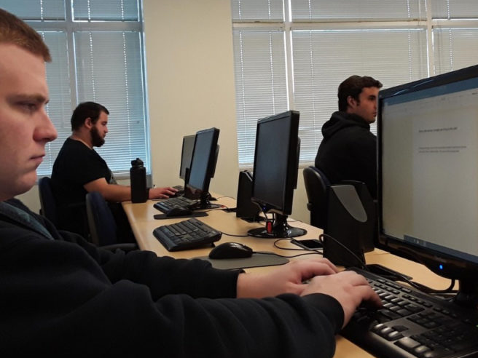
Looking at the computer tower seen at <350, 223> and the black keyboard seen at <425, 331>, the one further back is the computer tower.
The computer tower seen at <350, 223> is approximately 11.7 cm in width.
